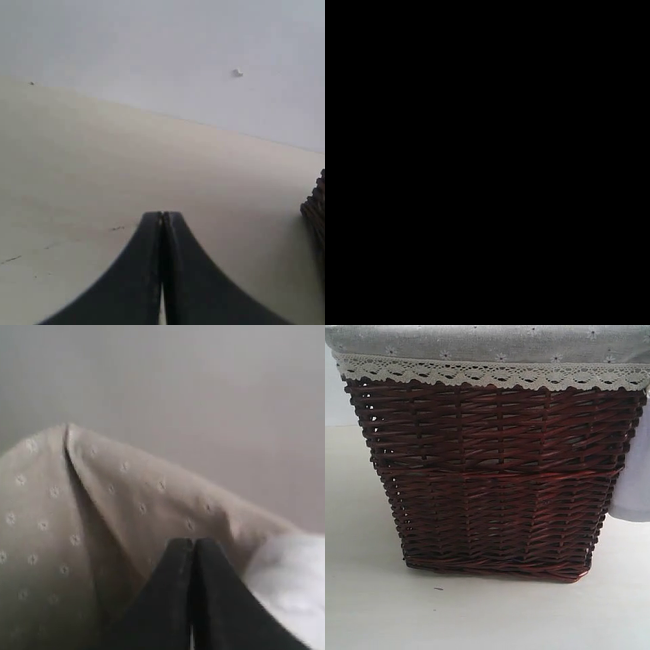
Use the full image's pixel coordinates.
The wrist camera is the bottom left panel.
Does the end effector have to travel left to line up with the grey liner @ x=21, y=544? yes
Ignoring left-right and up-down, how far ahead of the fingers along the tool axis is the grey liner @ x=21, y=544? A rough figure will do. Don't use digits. twenty-four centimetres
